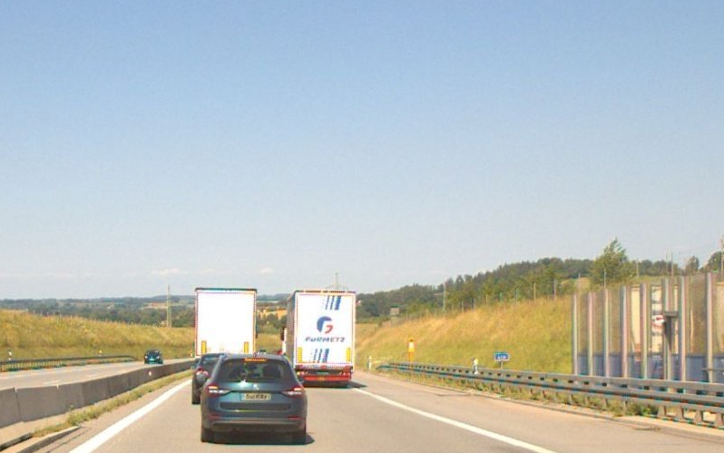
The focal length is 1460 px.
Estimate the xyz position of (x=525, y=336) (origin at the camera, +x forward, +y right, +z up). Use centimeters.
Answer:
(6948, 767, -496)

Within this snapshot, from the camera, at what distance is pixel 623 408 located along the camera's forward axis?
35.3 metres

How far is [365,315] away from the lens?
60.7 metres

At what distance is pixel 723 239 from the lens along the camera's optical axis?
5886 centimetres

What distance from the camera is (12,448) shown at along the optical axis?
2060 cm

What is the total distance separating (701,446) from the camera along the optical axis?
24.7 m

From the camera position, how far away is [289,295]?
61093mm

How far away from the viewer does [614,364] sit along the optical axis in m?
43.1

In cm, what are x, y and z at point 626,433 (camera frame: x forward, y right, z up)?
(2810, 502, -376)

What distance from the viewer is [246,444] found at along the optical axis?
23800 millimetres

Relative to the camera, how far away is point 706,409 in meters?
34.1

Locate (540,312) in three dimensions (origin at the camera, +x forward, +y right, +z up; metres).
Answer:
(74.70, 8.97, -4.16)

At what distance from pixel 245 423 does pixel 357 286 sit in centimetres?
3869

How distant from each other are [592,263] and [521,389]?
3021 centimetres
